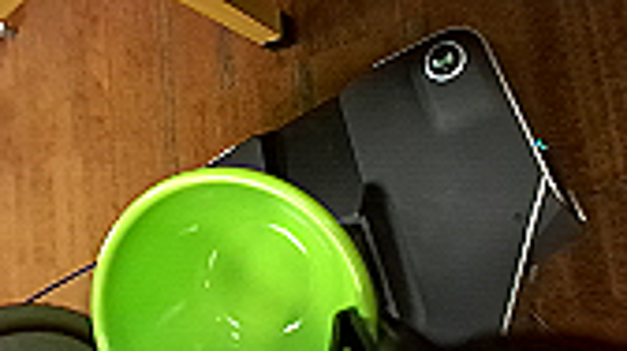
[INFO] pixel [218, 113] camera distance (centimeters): 109
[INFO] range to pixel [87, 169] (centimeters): 153
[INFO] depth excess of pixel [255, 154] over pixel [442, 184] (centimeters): 22
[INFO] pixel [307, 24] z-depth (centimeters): 92
